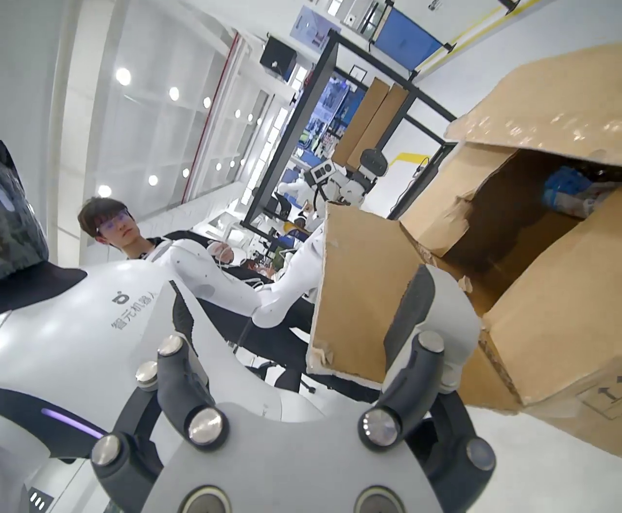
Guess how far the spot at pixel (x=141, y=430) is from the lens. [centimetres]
6.9 centimetres

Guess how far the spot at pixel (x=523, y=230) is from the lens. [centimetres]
30.9 centimetres

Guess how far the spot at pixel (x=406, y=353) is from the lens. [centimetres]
7.4 centimetres

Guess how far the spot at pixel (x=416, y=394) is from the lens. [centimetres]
6.2 centimetres

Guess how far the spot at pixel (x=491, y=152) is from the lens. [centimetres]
23.9 centimetres

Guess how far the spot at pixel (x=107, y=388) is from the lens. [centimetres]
26.2 centimetres

